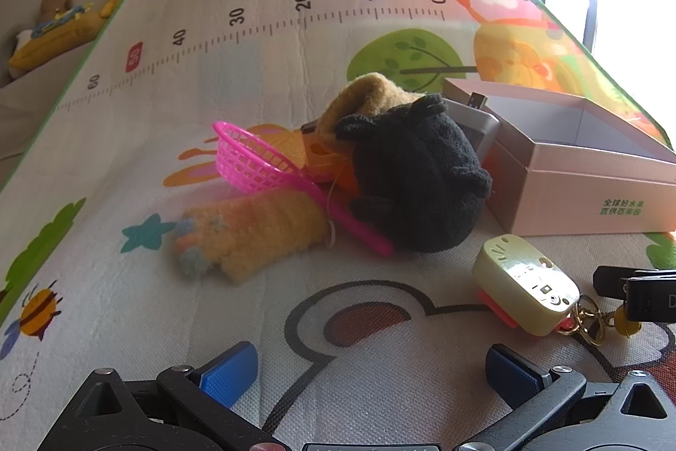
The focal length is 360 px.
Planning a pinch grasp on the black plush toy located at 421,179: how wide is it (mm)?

66

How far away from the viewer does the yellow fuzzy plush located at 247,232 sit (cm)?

19.6

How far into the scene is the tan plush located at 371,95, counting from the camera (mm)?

194

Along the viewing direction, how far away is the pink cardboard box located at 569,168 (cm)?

19.7

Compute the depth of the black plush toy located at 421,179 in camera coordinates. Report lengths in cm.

17.6

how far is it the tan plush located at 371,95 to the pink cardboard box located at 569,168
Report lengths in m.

0.133

